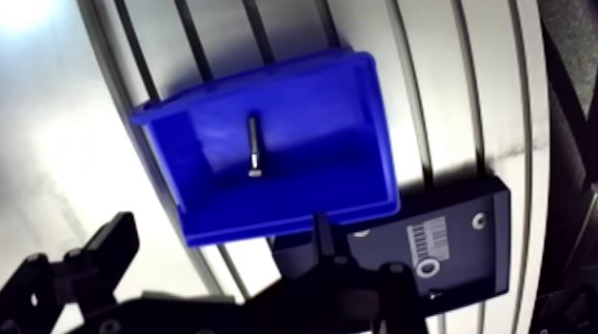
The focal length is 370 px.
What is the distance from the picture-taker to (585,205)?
1.332 metres

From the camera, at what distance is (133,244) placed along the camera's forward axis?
0.160 m

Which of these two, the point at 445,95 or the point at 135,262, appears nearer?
the point at 445,95

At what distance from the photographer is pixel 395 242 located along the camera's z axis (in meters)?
0.317

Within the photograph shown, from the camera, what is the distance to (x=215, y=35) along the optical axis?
25.7 cm

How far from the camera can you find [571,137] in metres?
1.213

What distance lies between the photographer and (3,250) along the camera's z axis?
35.9 centimetres

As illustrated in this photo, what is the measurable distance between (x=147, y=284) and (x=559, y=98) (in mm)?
1493

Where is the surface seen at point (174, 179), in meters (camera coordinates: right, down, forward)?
(-0.095, 0.009, 0.270)

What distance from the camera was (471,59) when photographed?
0.838ft

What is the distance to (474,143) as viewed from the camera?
11.23 inches

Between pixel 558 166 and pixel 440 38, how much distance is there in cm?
143.0

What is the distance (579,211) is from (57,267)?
74.67 inches

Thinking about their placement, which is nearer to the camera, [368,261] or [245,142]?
[245,142]

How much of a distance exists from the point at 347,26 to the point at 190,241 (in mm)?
193

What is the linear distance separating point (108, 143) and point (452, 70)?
0.290 m

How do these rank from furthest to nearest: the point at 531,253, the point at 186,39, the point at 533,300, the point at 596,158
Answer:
1. the point at 596,158
2. the point at 533,300
3. the point at 531,253
4. the point at 186,39

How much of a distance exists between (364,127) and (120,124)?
0.198m

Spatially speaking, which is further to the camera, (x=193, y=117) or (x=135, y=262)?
(x=135, y=262)

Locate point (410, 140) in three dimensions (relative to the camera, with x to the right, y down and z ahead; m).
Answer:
(0.090, -0.022, 0.285)

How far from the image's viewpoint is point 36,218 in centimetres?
32.8

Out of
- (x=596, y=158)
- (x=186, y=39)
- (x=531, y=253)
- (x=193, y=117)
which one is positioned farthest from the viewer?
(x=596, y=158)

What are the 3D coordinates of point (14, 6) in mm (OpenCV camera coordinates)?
(-256, -150, 233)
